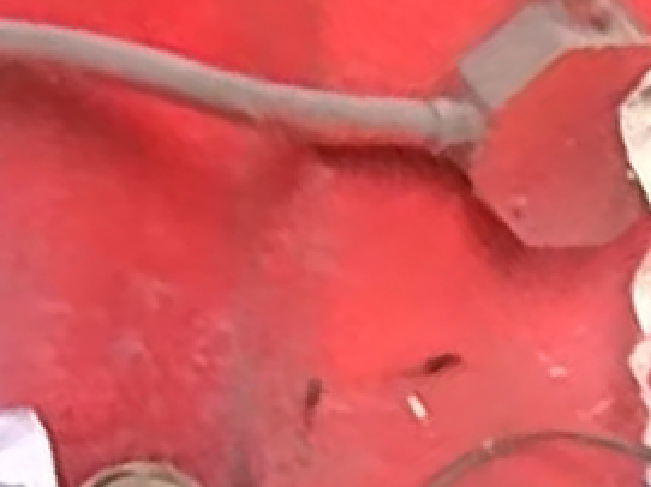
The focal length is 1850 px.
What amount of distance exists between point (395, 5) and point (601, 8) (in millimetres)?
90

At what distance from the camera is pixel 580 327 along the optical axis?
91.1 centimetres

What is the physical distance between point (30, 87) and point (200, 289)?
16.7 centimetres

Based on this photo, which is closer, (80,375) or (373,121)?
(373,121)

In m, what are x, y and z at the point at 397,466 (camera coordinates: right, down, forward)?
(0.036, 0.111, 0.920)

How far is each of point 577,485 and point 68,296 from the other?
0.919ft

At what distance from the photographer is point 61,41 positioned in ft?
2.752

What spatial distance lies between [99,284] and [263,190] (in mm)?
97

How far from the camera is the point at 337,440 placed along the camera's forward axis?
90.9cm

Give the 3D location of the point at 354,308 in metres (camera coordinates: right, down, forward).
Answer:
(0.014, 0.031, 0.883)

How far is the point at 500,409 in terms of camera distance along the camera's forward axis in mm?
916

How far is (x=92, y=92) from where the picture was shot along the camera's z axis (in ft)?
2.919

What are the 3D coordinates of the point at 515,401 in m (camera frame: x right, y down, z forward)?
(0.094, 0.079, 0.917)

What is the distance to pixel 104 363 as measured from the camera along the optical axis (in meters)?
0.992

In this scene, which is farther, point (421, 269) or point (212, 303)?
point (212, 303)

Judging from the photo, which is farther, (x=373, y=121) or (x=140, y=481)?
(x=140, y=481)

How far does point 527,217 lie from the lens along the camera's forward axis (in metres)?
0.819

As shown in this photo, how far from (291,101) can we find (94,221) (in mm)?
179

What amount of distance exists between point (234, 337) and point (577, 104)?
0.299m

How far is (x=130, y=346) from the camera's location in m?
0.990

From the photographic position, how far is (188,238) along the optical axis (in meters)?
0.965
